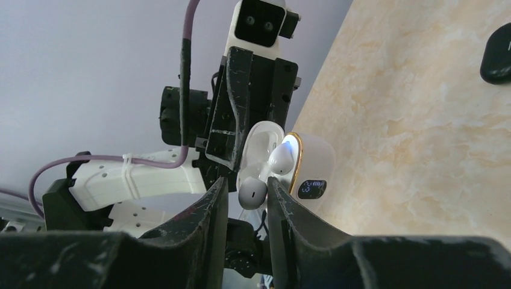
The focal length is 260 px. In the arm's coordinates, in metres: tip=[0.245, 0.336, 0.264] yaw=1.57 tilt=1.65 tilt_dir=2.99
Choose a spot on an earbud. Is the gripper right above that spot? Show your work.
Earbud: at (250, 194)
Spot straight below the gripper: (504, 274)
Offset right in the image ≈ 0.004 m
Offset up in the image ≈ -0.011 m, ignoring height (the point only appears above the landing spot because of the viewpoint)
Image right, in the arm's axes = (cos(yaw), sin(yaw)) = (cos(1.57), sin(1.57)) = (0.001, 1.000)
Image up, in the arm's axes = (-sin(yaw), cos(yaw)) = (-1.000, 0.001)
Move = offset right · image right + offset up · image up = 0.004 · (0.001, 1.000) + (-0.011) · (-1.000, 0.001) = (0.011, 0.004) m
Target = tip + move = (0.245, 0.336) + (0.011, 0.004) = (0.256, 0.340) m
Length of the move = √(0.011² + 0.004²) = 0.012 m
Lined up (within 0.02 m)? 0.012 < 0.02, so yes
